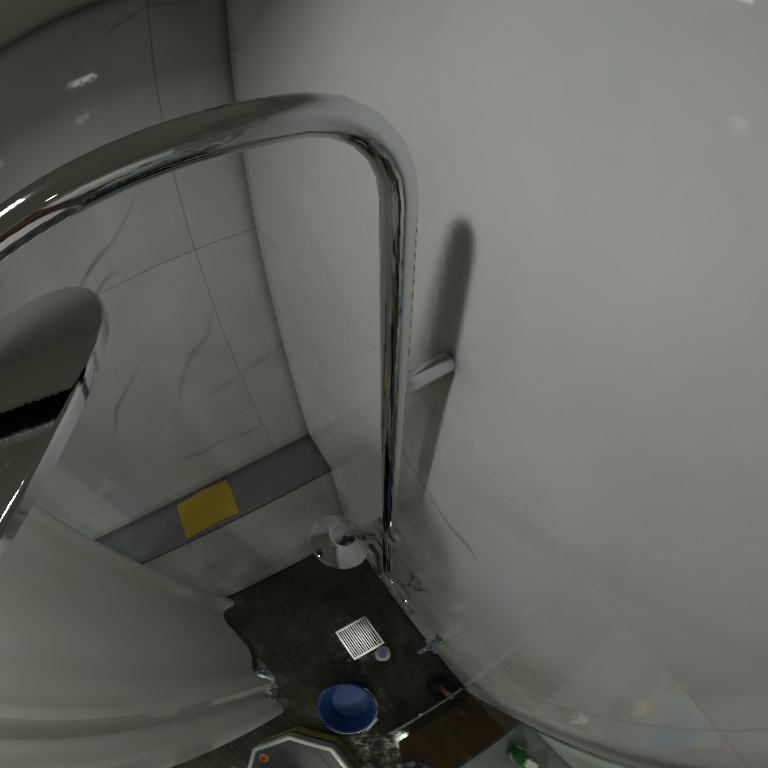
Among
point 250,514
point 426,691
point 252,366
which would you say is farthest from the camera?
point 426,691

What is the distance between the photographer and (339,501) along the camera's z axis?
1.58 metres

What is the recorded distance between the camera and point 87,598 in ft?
1.88

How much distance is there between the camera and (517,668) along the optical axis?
1.653 ft

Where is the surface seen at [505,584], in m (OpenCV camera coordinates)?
(0.168, 0.277, 0.399)

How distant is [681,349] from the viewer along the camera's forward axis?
0.400ft

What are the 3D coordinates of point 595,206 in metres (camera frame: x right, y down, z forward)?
(0.105, -0.088, 0.132)

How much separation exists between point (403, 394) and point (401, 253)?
12.6cm

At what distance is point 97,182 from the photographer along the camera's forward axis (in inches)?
2.94

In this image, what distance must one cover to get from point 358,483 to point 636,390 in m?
0.87

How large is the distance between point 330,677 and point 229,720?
779 millimetres

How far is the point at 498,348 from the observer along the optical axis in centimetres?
24.5

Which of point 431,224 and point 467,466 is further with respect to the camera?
point 467,466

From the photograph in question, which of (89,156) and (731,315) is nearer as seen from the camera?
(89,156)

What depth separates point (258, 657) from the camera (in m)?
1.42

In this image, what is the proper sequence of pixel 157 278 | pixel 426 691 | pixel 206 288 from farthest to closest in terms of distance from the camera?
pixel 426 691 → pixel 206 288 → pixel 157 278

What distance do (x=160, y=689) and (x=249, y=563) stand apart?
2.997ft

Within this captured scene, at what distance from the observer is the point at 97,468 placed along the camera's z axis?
853 mm

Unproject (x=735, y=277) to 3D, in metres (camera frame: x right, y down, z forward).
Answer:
(0.147, -0.045, 0.084)

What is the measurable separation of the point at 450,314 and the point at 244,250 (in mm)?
698

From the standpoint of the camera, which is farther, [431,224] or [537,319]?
[431,224]

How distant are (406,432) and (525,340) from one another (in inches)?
11.02

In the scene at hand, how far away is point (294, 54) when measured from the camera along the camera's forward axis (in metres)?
0.27
